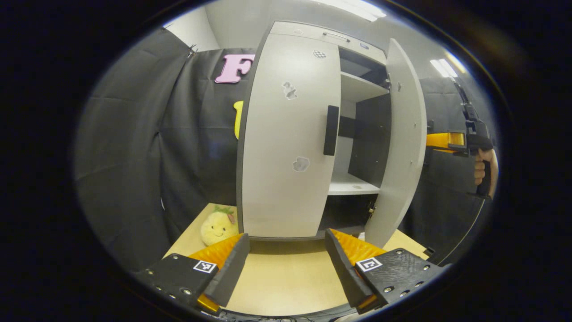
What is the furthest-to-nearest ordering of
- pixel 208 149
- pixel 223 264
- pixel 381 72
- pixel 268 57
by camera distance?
1. pixel 208 149
2. pixel 381 72
3. pixel 268 57
4. pixel 223 264

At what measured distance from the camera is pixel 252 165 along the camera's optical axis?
0.394 metres

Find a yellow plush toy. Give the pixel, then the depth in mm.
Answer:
[217, 227], 460 mm

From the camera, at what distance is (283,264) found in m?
0.427

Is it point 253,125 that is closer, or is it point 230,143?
point 253,125

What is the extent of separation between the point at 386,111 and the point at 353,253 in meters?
0.618

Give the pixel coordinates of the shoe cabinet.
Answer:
[290, 147]

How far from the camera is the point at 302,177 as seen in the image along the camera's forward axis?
16.44 inches

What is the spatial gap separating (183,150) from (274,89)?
30.47 inches

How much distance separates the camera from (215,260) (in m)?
0.077

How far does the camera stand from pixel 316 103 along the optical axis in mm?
374

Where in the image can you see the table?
[286,286]

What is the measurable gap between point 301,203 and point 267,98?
14.61 inches

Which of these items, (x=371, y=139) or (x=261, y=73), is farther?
(x=371, y=139)

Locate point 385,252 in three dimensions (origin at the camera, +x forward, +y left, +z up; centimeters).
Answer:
(6.9, -8.0, -8.1)

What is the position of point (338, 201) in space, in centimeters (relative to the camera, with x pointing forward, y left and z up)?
(73.0, -29.4, -23.7)

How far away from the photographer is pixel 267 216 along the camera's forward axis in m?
0.434

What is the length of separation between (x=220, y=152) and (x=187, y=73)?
0.771 meters

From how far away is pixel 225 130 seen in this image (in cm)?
83.7

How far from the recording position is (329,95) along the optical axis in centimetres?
37.3

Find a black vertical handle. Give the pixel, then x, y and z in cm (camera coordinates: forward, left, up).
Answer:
(330,129), at (36.1, -12.3, 10.2)
